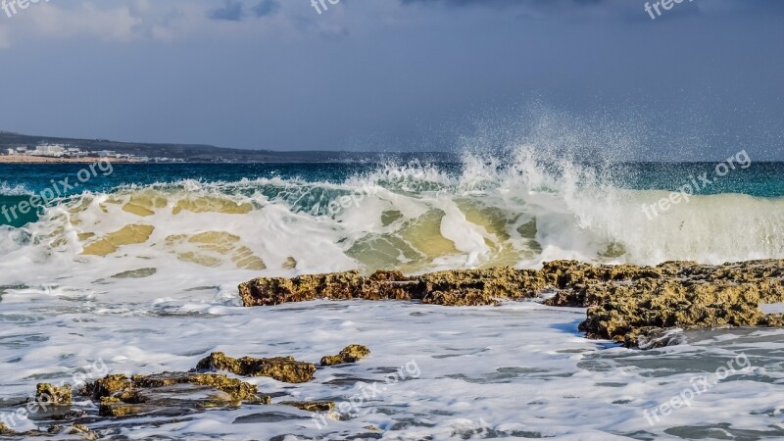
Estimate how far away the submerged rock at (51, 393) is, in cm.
558.6
